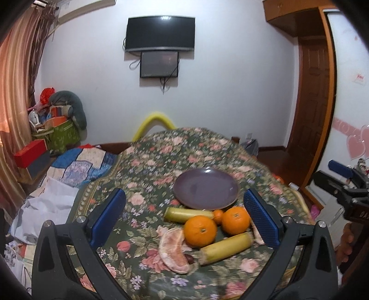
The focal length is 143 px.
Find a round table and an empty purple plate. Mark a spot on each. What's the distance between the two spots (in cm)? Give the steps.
Round table: pixel (161, 157), depth ≈ 65.7 cm
Empty purple plate: pixel (205, 189), depth ≈ 41.1 cm
Gap in the image plane ≈ 19.0 cm
Depth gap = 65.7 - 41.1 = 24.6 cm
Straight-line distance = √(gap in the image plane² + depth gap²) = √(19.0² + 24.6²) = 31.1 cm
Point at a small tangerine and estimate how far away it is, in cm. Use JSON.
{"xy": [218, 216], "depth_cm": 28.9}
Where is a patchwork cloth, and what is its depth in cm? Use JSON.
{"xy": [81, 166], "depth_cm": 74.4}
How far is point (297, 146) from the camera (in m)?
1.754
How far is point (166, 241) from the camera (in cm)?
22.9
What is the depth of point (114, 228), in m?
0.250
